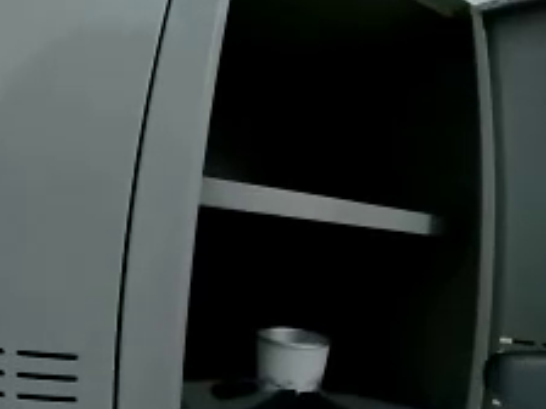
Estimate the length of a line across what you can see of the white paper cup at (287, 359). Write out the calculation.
True span ≈ 6.1 cm
Edges: (257, 359), (325, 359)
Span in pixels = 325 − 257 = 68 px
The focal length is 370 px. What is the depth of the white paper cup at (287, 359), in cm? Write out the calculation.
Distance = focal length × true span ÷ span in pixels = 370 × 6.1 ÷ 68 = 33.2 cm
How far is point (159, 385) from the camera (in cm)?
17.1
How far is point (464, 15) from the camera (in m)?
0.32
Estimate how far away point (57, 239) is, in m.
0.16
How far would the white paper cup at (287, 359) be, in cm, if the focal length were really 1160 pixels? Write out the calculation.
Distance = focal length × true span ÷ span in pixels = 1160 × 6.1 ÷ 68 = 104.1 cm
